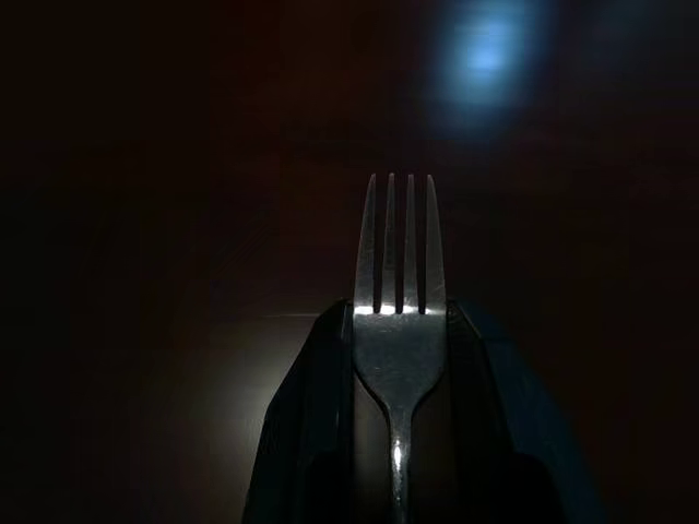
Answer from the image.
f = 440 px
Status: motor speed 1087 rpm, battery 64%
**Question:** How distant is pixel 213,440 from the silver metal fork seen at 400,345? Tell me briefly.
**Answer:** approx 45 millimetres

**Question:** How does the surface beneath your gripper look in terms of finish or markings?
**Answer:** It is dark and glossy, with blurry patches of reflected light.

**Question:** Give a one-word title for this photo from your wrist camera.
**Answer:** Fork

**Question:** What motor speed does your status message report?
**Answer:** 1087 rpm

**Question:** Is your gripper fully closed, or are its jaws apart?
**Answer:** Jaws apart

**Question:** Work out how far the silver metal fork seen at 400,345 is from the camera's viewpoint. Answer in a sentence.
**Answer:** I'd estimate 96 millimetres.

